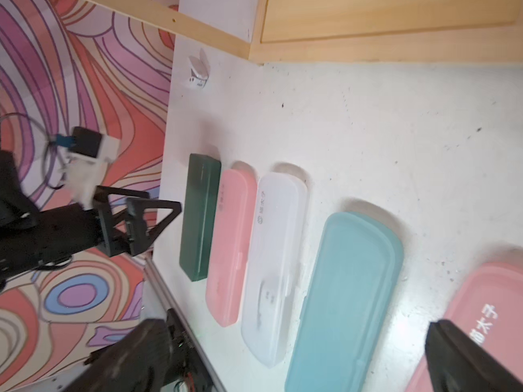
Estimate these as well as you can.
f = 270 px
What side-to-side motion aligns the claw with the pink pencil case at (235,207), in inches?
Left 3.8 in
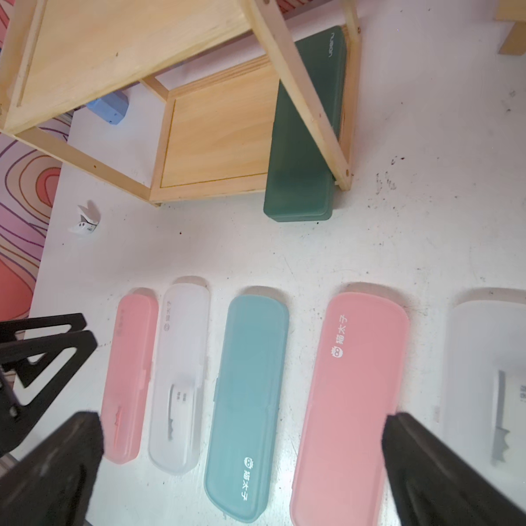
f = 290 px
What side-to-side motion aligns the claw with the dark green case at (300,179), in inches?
Right 2.1 in
